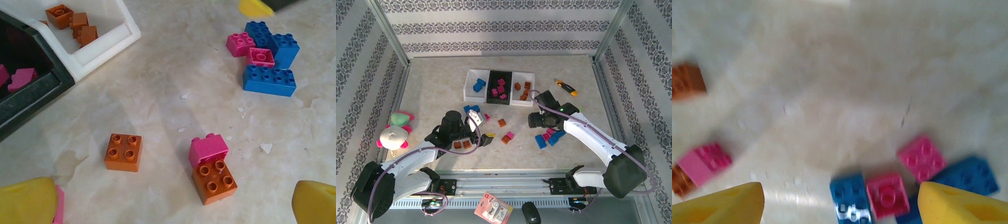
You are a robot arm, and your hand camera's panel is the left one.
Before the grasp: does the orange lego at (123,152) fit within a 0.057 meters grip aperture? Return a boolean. true
